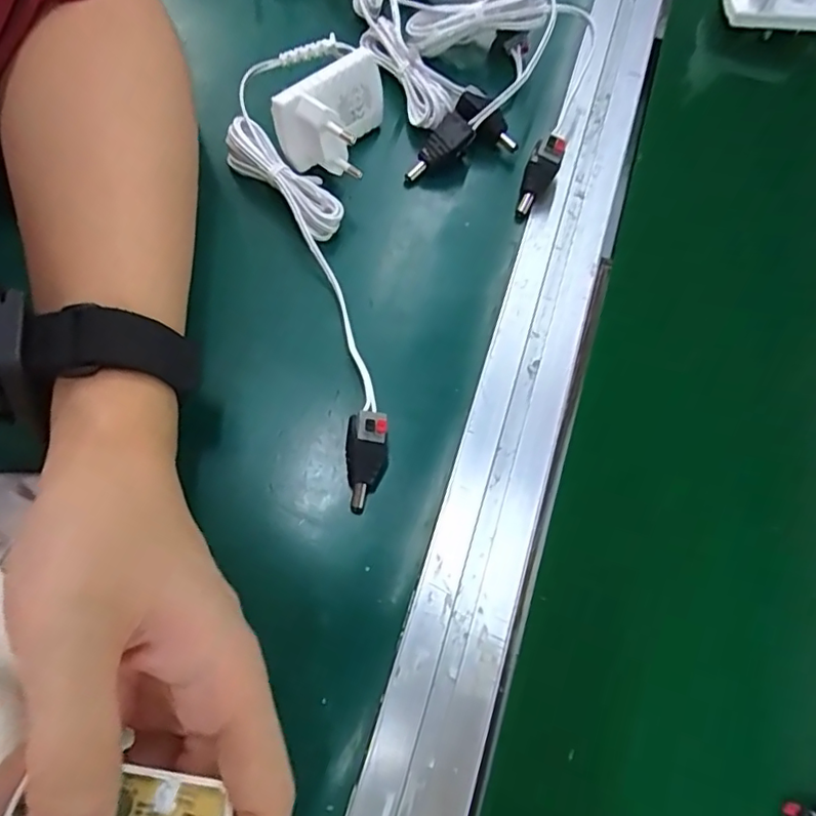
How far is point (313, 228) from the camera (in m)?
0.246
